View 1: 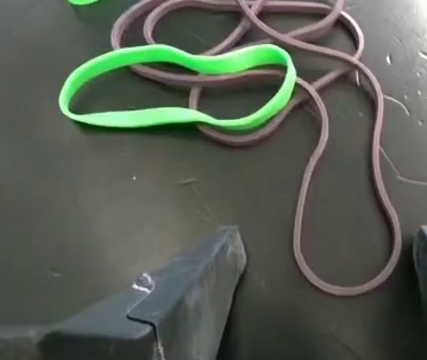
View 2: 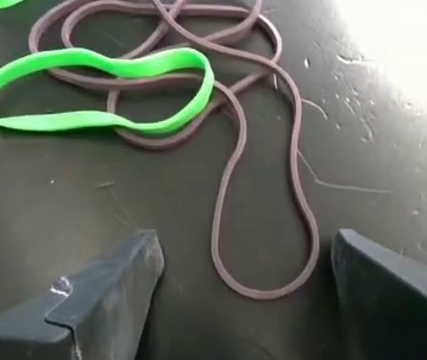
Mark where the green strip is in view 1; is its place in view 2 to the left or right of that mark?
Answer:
left
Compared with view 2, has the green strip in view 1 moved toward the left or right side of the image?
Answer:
right
